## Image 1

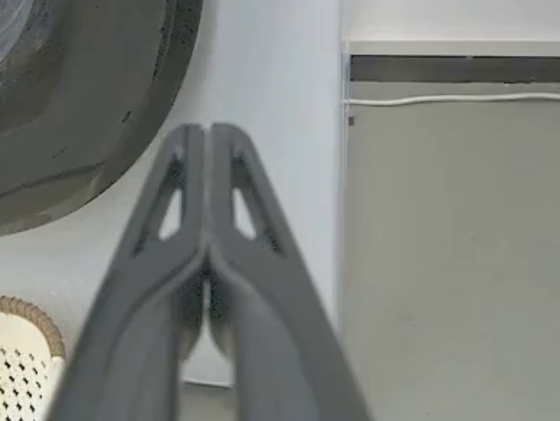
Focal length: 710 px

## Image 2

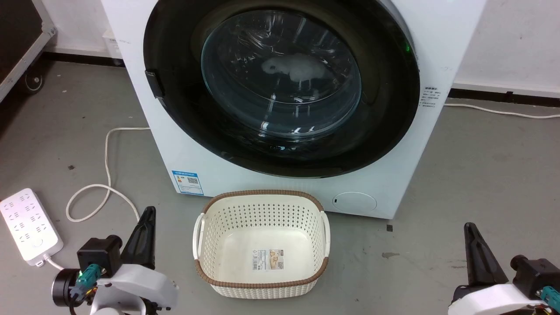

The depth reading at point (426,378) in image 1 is 68.5 cm.
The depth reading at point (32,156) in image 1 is 41.4 cm.
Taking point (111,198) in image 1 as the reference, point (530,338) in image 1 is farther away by 21.5 cm.
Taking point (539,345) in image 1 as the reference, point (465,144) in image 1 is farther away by 22.3 cm.
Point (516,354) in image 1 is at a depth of 70.1 cm.
